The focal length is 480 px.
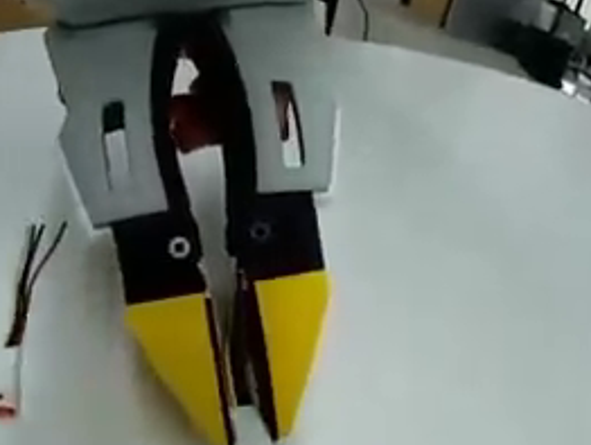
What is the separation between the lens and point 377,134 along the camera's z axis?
0.352 m

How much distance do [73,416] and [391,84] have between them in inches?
16.14

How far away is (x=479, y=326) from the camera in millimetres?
213

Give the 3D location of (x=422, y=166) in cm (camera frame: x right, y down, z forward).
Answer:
(8.9, -4.1, 32.6)

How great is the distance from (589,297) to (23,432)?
30.3 cm

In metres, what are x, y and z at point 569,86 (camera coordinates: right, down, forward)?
(2.712, -1.415, 4.053)

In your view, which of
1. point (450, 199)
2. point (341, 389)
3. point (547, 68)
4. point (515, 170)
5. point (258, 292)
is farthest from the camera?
point (547, 68)

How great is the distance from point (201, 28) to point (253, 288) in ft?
0.259

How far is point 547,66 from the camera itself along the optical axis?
4.160m

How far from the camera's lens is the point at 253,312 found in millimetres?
127

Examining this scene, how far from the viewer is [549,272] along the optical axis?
262 mm

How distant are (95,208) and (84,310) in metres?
0.073

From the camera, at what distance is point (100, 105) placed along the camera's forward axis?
0.402 feet

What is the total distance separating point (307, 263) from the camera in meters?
0.130

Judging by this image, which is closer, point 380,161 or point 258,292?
point 258,292

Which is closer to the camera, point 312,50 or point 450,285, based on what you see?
point 312,50

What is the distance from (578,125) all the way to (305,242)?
0.588 m

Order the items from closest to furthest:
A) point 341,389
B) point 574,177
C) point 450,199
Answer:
point 341,389 → point 450,199 → point 574,177

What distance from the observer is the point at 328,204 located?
263mm

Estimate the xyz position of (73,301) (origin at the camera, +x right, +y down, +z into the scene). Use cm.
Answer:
(-8.9, 3.0, 17.6)

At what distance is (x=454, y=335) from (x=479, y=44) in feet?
16.930

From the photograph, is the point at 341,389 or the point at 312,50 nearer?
the point at 312,50

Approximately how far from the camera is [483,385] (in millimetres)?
185
